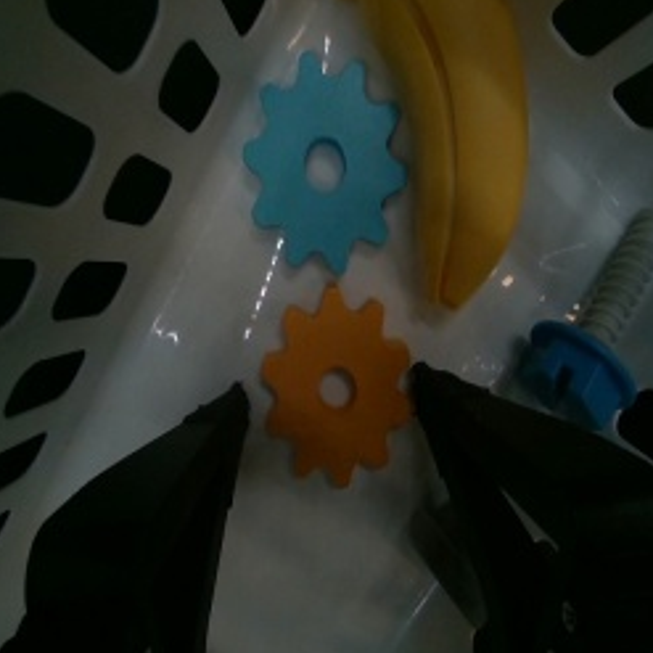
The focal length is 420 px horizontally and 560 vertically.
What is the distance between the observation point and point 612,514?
7.2cm

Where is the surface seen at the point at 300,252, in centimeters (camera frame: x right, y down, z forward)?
(-0.9, -1.9, 13.9)

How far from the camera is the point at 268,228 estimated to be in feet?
0.457

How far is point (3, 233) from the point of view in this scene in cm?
7.6

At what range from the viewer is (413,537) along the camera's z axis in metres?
0.157

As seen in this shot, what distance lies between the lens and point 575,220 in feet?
0.467

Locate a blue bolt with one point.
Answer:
(577,363)

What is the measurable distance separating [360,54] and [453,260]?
0.059m

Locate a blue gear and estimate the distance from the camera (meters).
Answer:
(321, 165), 0.138 meters

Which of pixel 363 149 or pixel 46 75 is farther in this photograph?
pixel 363 149

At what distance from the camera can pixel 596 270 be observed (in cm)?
14.5

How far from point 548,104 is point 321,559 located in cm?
14.5

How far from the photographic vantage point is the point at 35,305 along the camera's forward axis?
9.5 centimetres

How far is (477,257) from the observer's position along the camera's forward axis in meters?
0.123

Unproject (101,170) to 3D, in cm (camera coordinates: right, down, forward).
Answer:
(-5.0, -2.6, 9.1)

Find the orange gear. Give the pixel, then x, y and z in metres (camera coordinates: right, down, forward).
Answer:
[342, 387], at (0.006, 0.016, 0.148)

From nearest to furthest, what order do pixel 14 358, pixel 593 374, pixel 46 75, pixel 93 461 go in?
pixel 46 75 < pixel 14 358 < pixel 593 374 < pixel 93 461

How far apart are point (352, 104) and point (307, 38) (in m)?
0.022

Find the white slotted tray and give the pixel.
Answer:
[91, 278]

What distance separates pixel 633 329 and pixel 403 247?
8.2 cm

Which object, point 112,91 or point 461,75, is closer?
point 112,91
